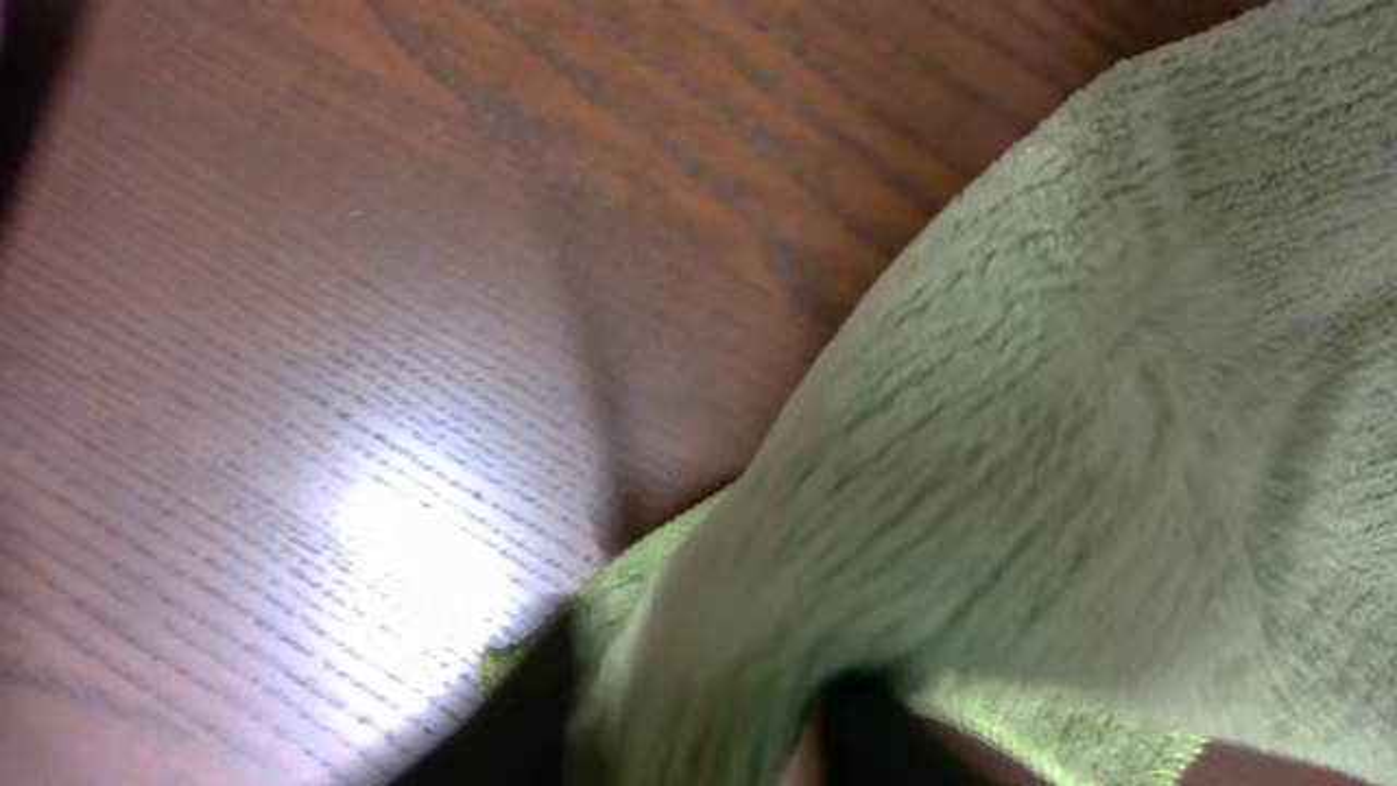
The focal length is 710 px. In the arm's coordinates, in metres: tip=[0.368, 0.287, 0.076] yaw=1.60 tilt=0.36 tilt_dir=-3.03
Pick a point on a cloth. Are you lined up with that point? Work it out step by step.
Cloth: at (1055, 514)
Going straight down, the gripper lands at: (703, 506)
Error right in the picture ~ 0.077 m
Error up in the picture ~ 0.004 m
Picture right, in the arm's axes = (cos(yaw), sin(yaw)) = (cos(1.60), sin(1.60)) = (-0.029, 1.000)
Picture up, in the arm's axes = (-sin(yaw), cos(yaw)) = (-1.000, -0.029)
Move = error right * picture right + error up * picture up = 0.077 * (-0.029, 1.000) + 0.004 * (-1.000, -0.029) = (-0.006, 0.077) m
New position = tip + move = (0.368, 0.287) + (-0.006, 0.077) = (0.362, 0.364) m
Distance to move = sqrt((-0.006)**2 + 0.077**2) = 0.077 m
Lined up (within 0.02 m)? 0.077 >= 0.02, so no
